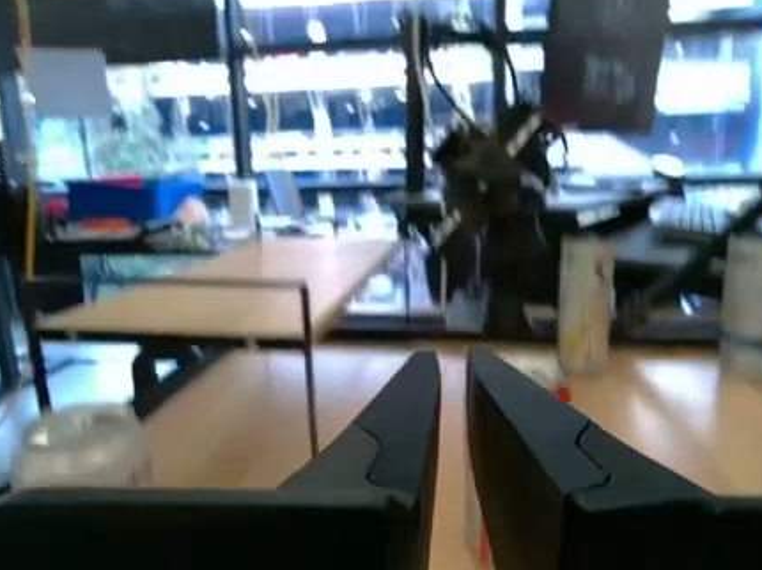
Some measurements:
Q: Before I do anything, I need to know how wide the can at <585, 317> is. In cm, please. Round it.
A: 6
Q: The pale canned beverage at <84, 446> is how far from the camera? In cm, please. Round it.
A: 28
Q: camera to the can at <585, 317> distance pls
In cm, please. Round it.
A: 64
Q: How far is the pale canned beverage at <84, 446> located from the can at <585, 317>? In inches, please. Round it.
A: 20
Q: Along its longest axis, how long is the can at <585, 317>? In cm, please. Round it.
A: 16
